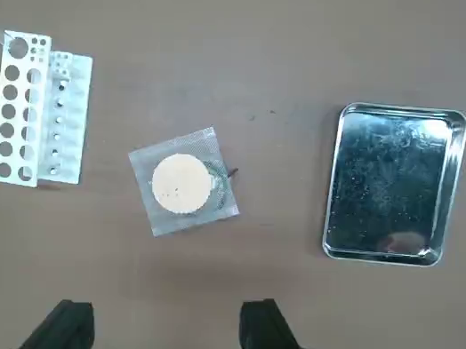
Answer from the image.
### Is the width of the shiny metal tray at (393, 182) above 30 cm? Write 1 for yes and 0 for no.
0

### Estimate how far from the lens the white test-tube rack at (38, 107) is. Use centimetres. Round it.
51

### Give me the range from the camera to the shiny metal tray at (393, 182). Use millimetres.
584

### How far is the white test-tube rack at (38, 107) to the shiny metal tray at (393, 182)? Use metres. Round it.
0.59

